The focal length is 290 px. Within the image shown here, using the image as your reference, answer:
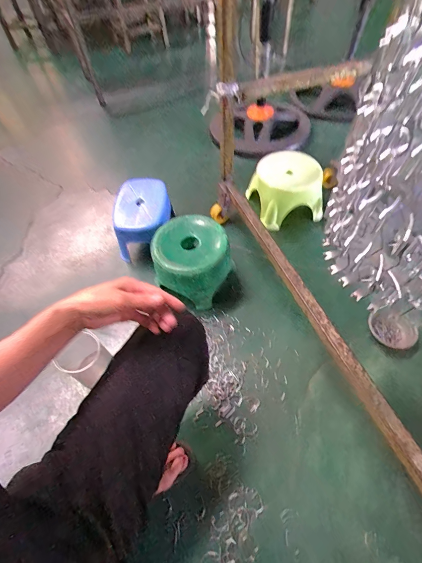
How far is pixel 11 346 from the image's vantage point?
37.3 cm

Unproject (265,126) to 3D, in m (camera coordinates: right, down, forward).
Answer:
(0.260, -0.740, 1.382)

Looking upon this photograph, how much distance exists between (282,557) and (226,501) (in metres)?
0.134

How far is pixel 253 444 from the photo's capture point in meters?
0.648

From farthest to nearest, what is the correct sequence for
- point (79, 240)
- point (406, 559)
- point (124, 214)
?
point (79, 240) → point (124, 214) → point (406, 559)

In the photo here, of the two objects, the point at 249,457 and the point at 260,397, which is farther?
the point at 260,397

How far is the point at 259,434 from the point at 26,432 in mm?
537

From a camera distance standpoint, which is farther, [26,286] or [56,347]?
[26,286]

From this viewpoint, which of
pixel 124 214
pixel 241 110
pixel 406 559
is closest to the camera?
pixel 406 559

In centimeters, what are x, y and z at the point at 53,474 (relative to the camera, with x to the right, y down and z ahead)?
(-23.3, 28.6, 42.9)

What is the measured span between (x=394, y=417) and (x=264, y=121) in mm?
1346

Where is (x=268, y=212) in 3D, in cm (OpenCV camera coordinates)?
(19.6, -23.8, 99.7)

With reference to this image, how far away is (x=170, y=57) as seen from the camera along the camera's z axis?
2152mm

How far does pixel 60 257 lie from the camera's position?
970mm

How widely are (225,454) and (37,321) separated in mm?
495

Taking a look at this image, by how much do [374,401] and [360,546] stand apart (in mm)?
280

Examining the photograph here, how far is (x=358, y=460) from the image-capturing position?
63.3 centimetres

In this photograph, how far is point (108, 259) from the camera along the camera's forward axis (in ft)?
3.286

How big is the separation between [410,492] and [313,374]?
0.283 metres

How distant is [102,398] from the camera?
1.526 feet

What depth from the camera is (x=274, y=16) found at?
45.60 inches

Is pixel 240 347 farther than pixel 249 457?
Yes

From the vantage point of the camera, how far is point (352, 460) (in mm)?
632
